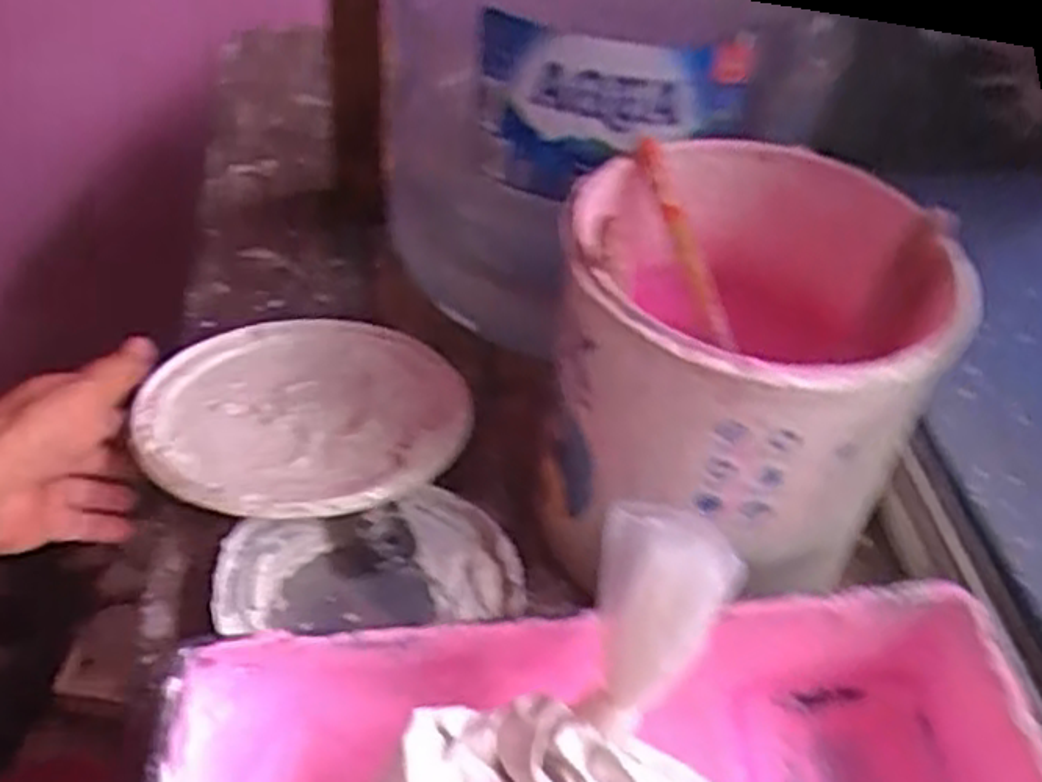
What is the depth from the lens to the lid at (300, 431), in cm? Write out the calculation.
Edges: (128, 418), (473, 418)
Physical size across the view ≈ 19.1 cm
Size in the image = 473 − 128 = 345 px
Focal length ≈ 1040 px
Distance = focal length × physical size / size in the image = 1040 × 19.1 / 345 = 57.6 cm
